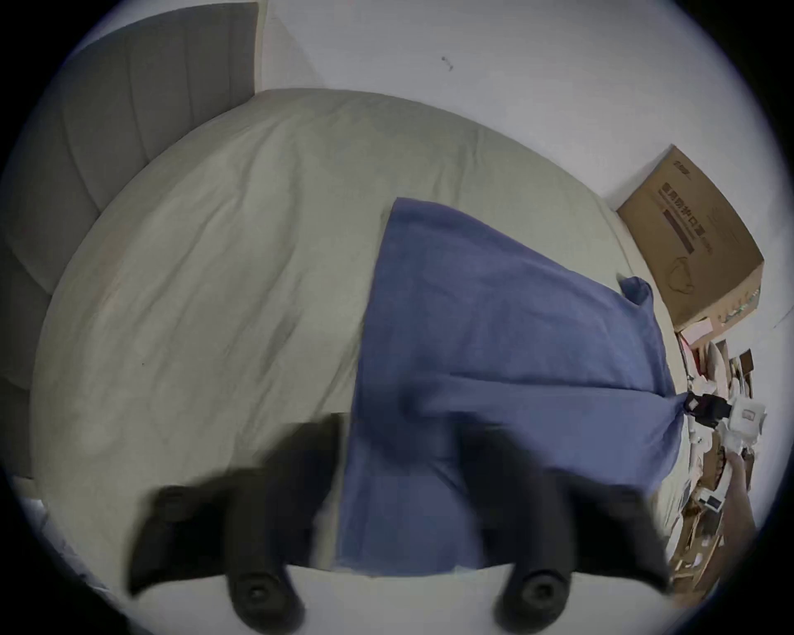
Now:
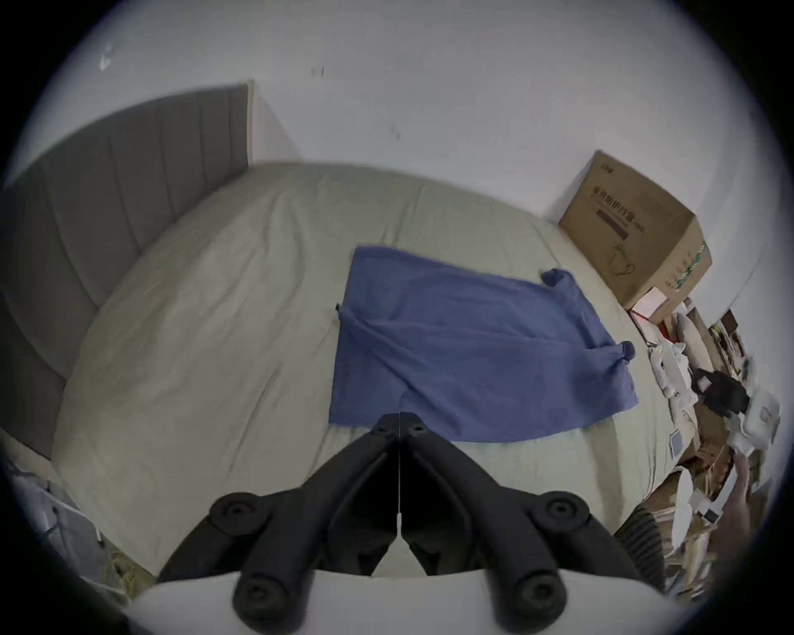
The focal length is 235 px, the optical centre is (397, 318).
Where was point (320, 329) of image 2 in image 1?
[315, 383]
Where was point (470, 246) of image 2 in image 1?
[552, 226]
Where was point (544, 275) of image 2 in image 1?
[623, 284]
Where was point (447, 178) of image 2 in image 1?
[505, 130]
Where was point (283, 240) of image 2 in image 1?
[270, 184]
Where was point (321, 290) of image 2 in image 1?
[322, 286]
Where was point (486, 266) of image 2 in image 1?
[573, 261]
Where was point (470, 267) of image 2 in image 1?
[558, 261]
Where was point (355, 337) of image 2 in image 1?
[386, 405]
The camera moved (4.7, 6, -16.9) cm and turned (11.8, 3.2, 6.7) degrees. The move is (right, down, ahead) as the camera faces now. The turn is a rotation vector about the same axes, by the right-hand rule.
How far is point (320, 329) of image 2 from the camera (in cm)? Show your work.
Same point in image 1: (315, 383)
Lens distortion: small
Without the rotation = (315, 383) rotated by (-11.8, -3.2, -6.7) degrees = (304, 453)
Shift in y = 453 − 329 = 124 px
Pixels from centre = 453 − 318 = 135 px
Depth = (focal length × move down − pixels from centre × move ahead) / shift = (235 × 6 − 135 × (-16.9)) / 124 = (1410 − (-2281.5)) / 124 = 3691.5 / 124 = 29.8 cm
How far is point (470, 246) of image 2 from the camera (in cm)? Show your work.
Same point in image 1: (552, 226)
Lens distortion: too large to triangulate
Depth ≈ 52.4 cm
